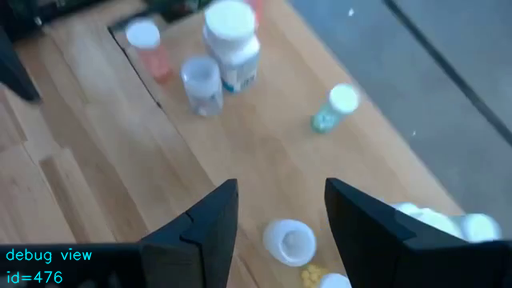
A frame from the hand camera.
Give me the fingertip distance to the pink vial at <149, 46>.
around 18.3 cm

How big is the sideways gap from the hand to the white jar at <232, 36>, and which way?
left by 3.3 cm

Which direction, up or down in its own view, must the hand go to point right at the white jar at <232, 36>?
up

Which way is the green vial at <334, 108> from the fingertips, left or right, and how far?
right by 5.2 cm

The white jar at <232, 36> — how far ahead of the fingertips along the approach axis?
around 12.3 cm

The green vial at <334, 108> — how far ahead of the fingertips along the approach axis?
around 12.5 cm

